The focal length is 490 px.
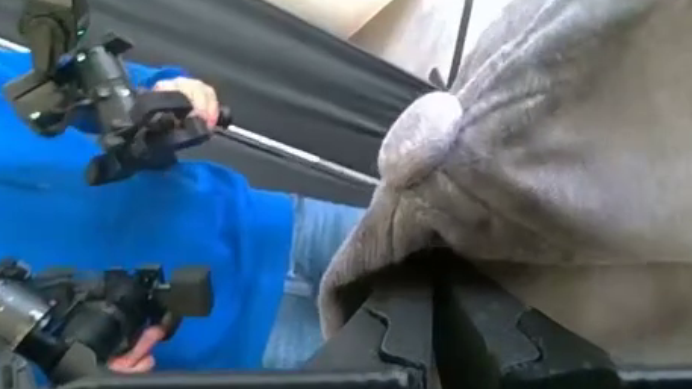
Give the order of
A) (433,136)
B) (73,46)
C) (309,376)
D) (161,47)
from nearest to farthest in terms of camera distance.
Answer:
(309,376) → (433,136) → (73,46) → (161,47)

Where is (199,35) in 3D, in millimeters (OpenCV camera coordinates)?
(-577, -633, 1976)

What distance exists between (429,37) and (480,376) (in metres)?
2.866

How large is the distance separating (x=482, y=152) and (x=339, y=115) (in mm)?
2229

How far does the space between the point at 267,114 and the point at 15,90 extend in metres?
1.640

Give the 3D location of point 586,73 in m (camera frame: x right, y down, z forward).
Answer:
(0.045, -0.023, 0.088)

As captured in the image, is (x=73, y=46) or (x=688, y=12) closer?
(x=688, y=12)

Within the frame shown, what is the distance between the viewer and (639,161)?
0.091m

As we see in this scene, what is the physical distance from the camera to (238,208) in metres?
0.787

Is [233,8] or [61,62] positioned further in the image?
[233,8]

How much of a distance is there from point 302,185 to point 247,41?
2.147ft

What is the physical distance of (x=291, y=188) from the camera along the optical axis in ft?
7.255

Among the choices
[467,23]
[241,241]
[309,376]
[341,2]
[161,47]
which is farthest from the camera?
[341,2]

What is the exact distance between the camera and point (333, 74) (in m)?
2.234

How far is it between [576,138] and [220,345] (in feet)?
2.277

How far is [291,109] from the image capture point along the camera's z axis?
2193 millimetres

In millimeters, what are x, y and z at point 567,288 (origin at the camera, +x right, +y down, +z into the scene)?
(46, 19, 99)

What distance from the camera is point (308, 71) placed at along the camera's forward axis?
218.6cm

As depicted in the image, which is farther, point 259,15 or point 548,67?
point 259,15

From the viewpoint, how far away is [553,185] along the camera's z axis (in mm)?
86

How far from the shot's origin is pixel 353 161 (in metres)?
2.353

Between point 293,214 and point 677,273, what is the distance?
0.744 meters

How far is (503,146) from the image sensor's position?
0.085 metres
